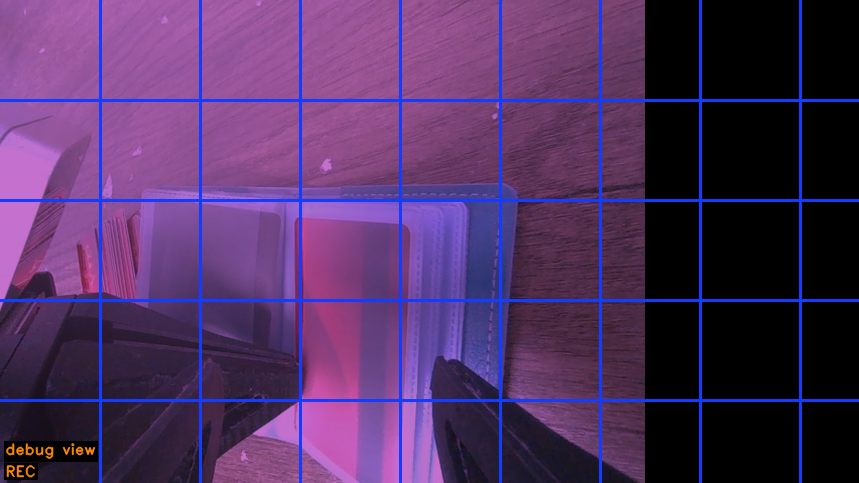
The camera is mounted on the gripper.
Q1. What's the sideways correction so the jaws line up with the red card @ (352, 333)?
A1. Right by 0.9 centimeters

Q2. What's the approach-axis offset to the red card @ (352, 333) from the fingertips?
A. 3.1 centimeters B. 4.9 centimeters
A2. A. 3.1 centimeters

